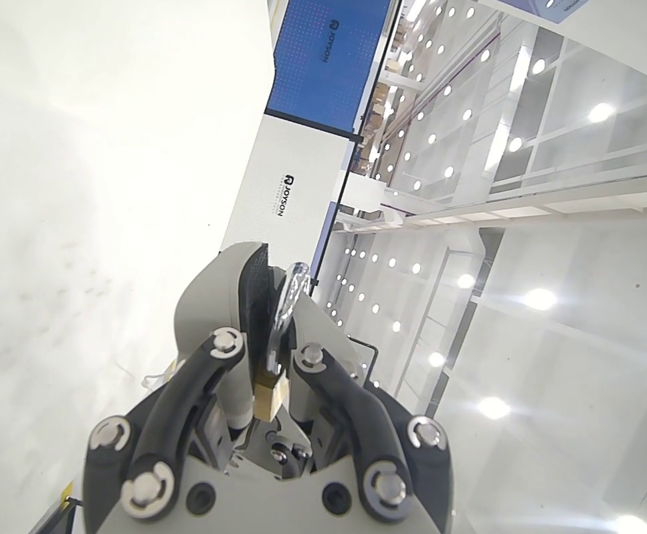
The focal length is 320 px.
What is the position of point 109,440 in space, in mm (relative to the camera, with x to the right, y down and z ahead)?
(-48, 39, 63)

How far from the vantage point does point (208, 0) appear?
0.803ft

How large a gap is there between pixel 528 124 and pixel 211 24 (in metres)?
5.574

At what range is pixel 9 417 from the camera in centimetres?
15.4

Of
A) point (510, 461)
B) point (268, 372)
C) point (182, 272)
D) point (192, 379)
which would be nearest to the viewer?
point (192, 379)

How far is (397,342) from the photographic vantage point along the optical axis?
265.18 inches

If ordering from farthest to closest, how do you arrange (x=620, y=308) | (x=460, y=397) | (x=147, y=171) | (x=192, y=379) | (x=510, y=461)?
(x=460, y=397), (x=510, y=461), (x=620, y=308), (x=147, y=171), (x=192, y=379)

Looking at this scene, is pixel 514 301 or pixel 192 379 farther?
pixel 514 301

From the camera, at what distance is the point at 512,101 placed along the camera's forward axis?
190.69 inches

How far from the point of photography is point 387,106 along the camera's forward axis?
6.669 metres

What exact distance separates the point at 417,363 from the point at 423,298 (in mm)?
1219

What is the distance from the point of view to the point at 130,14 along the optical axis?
0.159 metres

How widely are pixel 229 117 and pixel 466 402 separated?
19.016 feet

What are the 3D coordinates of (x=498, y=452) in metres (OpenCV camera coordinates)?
(2.430, 2.562, 4.574)

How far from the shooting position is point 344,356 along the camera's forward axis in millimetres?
101

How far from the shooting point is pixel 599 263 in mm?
4079

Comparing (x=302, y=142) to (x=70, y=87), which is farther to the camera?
(x=302, y=142)

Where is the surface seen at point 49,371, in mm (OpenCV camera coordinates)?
(-183, 70, 184)

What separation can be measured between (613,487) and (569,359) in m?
1.409

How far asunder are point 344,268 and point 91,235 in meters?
7.020

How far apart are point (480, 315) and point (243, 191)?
425.8 cm

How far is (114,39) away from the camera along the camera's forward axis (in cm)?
15.3

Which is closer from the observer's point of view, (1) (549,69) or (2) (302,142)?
(2) (302,142)
